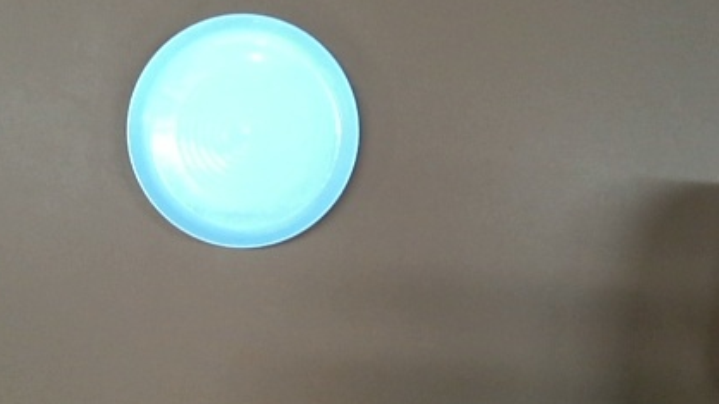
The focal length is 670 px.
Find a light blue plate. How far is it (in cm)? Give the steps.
Pixel: (243, 128)
Edge pixels: (243, 14), (243, 246)
Size in pixels = 246 - 14 = 232 px
Real size: about 18.4 cm
Depth = focal length * real size / size in pixels = 670 * 18.4 / 232 = 53.1 cm
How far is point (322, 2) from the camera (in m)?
0.542
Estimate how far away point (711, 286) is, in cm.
56.5
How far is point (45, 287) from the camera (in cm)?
55.5
